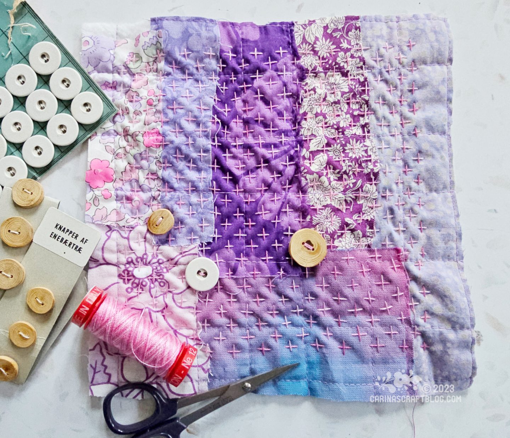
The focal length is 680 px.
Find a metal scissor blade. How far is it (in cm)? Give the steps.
Location: (234, 392)
Edge pixels: (180, 420), (298, 363)
Size in pixels = sqrt((298 - 180)**2 + (420 - 363)**2) = 131 px
Real size ~ 5.8 cm
Distance = focal length * real size / size in pixels = 680 * 5.8 / 131 = 30.1 cm
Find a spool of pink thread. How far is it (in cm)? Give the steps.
Location: (135, 335)
Edge pixels: (81, 303), (189, 369)
Size in pixels = sqrt((189 - 81)**2 + (369 - 303)**2) = 127 px
Real size ~ 5.5 cm
Distance = focal length * real size / size in pixels = 680 * 5.5 / 127 = 29.4 cm
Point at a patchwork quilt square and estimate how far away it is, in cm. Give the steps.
Location: (275, 183)
Edge pixels: (103, 24), (455, 388)
Size in pixels = sqrt((455 - 103)**2 + (388 - 24)**2) = 506 px
Real size ~ 23.5 cm
Distance = focal length * real size / size in pixels = 680 * 23.5 / 506 = 31.6 cm
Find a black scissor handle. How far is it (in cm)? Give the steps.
Location: (146, 424)
Edge pixels: (104, 416), (176, 404)
Size in pixels = sqrt((176 - 104)**2 + (416 - 404)**2) = 73 px
Real size ~ 3.2 cm
Distance = focal length * real size / size in pixels = 680 * 3.2 / 73 = 29.8 cm
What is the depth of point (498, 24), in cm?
33.3
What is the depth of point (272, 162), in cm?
31.7
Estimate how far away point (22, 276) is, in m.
0.307
